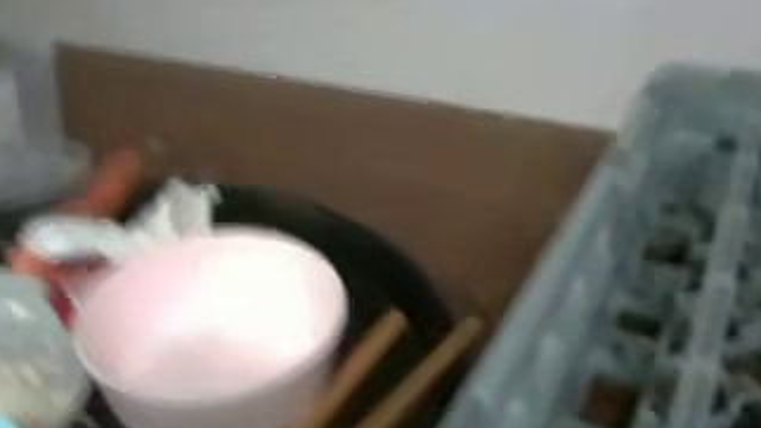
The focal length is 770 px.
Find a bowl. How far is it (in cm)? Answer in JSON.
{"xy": [206, 332], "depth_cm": 39.3}
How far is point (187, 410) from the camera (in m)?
0.306
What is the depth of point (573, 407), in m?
0.329
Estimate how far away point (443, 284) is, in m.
0.449
